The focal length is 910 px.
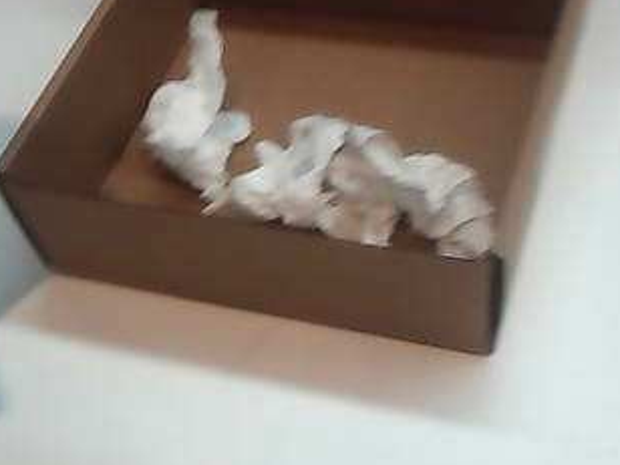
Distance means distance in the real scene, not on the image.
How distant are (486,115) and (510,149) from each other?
0.024 metres

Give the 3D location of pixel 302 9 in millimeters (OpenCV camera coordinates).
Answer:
(-4, -115, 490)

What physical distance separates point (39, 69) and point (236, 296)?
0.204 m

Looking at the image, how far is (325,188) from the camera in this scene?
386 millimetres

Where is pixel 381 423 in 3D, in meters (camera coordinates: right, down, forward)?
(0.027, 0.073, 0.342)

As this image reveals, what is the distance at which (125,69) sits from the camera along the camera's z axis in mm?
443

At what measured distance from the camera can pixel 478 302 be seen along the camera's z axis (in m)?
0.325

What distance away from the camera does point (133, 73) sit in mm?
449

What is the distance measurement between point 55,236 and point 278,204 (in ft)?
0.311

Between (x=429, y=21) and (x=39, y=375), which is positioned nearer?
(x=39, y=375)

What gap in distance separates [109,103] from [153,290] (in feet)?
0.315

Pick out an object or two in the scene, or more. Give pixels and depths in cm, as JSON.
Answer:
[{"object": "shallow brown cardboard paper box", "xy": [256, 274], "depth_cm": 35.8}]

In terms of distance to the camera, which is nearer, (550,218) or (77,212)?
(77,212)

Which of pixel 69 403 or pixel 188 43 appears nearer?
pixel 69 403

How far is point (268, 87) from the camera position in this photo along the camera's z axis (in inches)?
18.20

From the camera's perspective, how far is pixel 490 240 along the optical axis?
368mm

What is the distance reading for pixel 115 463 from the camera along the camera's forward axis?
1.144ft

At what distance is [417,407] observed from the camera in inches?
13.55
